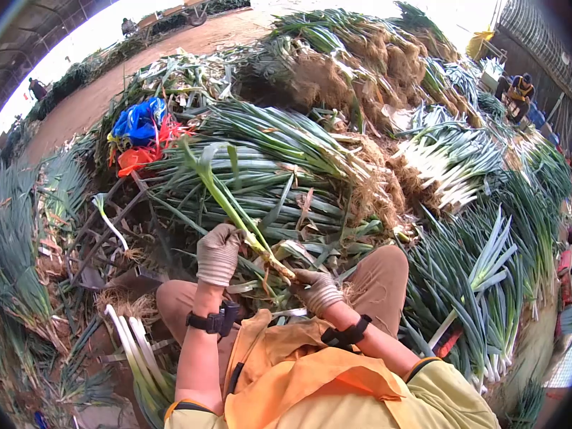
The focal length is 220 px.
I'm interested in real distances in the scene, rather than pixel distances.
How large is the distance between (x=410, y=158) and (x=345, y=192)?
0.609 m

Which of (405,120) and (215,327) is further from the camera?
(405,120)

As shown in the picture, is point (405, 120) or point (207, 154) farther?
point (405, 120)

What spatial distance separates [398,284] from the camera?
1.606 feet

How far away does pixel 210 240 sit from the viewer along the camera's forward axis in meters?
0.347

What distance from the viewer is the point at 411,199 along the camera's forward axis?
3.556 ft

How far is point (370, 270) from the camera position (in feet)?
1.766

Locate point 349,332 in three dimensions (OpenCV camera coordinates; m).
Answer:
(0.119, 0.215, 0.352)

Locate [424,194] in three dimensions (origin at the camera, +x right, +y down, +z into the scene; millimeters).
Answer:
(758, -116, 1034)

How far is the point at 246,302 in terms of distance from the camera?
852mm

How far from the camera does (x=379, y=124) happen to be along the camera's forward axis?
1.320 m

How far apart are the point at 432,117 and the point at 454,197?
740 millimetres

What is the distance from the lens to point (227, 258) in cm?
34.6

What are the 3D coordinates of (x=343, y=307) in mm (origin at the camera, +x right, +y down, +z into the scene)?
(108, 170, 372)

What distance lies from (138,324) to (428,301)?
108.4 cm

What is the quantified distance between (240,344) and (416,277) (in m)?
0.684

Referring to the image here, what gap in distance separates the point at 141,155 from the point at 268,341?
1057 millimetres

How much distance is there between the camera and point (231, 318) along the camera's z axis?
0.367 meters

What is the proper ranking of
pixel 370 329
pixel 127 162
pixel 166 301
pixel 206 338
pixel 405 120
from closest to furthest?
pixel 206 338 < pixel 370 329 < pixel 166 301 < pixel 127 162 < pixel 405 120

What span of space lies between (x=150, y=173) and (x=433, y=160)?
5.263 ft

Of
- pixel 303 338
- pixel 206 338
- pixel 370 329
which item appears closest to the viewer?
pixel 206 338

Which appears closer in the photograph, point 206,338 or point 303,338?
point 206,338

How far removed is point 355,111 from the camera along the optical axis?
1246 millimetres
